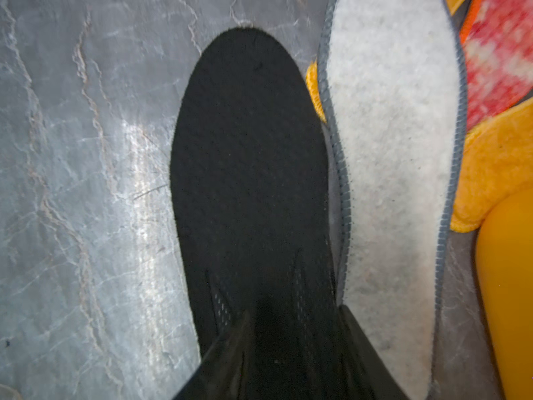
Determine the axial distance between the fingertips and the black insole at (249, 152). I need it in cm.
About 5.3 centimetres

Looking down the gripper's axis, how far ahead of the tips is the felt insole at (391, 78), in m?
About 0.075 metres

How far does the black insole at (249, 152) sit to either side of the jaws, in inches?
Left by 0.8 inches

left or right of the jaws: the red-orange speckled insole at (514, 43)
Right

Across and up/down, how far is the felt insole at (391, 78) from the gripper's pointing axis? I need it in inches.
Right by 2.2 inches and up by 3.4 inches

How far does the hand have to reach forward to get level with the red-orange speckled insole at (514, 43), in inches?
About 4.8 inches

